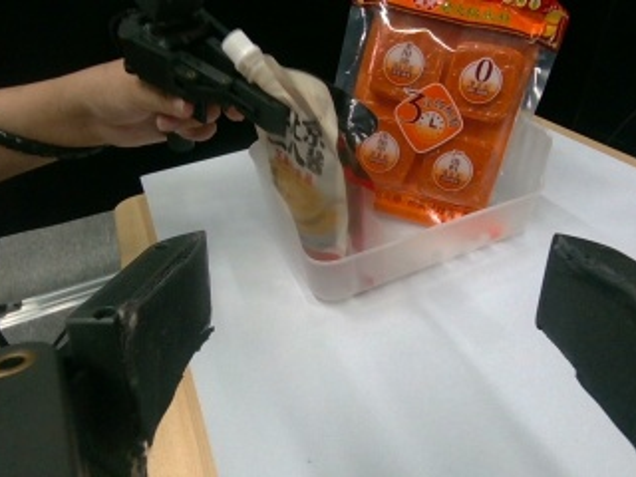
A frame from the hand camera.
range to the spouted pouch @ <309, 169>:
28.6 cm
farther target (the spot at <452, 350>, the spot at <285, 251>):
the spot at <285, 251>
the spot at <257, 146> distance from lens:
38.9 cm
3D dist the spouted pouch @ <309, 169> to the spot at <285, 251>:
13.7 cm
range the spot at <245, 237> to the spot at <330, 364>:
17.6 cm
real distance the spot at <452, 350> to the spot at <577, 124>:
151.1 cm
